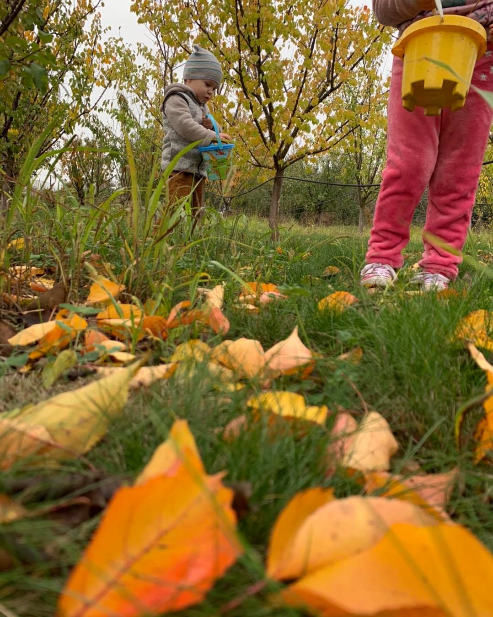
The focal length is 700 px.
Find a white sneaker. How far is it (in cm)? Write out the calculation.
Pixel: (431, 281)
Edges: (411, 279), (448, 284)
Size in pixels = sqrt((448 - 411)^2 + (284 - 279)^2) = 37 px
Actual size ≈ 8.3 cm
Distance = focal length * actual size / size in pixels = 700 * 8.3 / 37 = 157.0 cm
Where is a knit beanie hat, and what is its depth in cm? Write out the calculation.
Pixel: (203, 66)
Edges: (188, 58), (222, 76)
Size in pixels = sqrt((222 - 188)^2 + (76 - 58)^2) = 38 px
Actual size ≈ 14.4 cm
Distance = focal length * actual size / size in pixels = 700 * 14.4 / 38 = 265.3 cm
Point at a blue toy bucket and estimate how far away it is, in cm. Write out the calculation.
Pixel: (217, 156)
Edges: (209, 113), (218, 179)
Size in pixels = sqrt((218 - 209)^2 + (179 - 113)^2) = 67 px
Actual size ≈ 20.5 cm
Distance = focal length * actual size / size in pixels = 700 * 20.5 / 67 = 214.2 cm
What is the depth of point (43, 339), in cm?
109.5
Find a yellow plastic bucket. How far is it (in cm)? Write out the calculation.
Pixel: (445, 49)
Edges: (410, 111), (459, 16)
Size in pixels = sqrt((459 - 410)^2 + (111 - 16)^2) = 107 px
Actual size ≈ 20.3 cm
Distance = focal length * actual size / size in pixels = 700 * 20.3 / 107 = 132.8 cm
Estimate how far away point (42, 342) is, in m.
1.092
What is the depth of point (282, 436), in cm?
92.0
